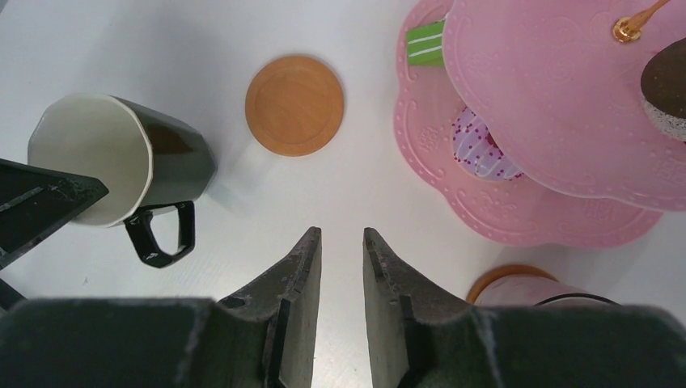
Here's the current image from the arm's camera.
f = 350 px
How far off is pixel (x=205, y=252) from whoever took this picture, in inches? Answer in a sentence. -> The distance between the lens and pixel (x=205, y=252) is 12.6 inches.
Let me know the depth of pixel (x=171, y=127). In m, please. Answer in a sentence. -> Pixel (x=171, y=127) sits 0.252 metres from the camera.
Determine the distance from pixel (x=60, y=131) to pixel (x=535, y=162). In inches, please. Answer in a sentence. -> A string stretched from pixel (x=60, y=131) to pixel (x=535, y=162) would measure 11.4 inches.
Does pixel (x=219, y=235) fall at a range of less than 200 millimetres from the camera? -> No.
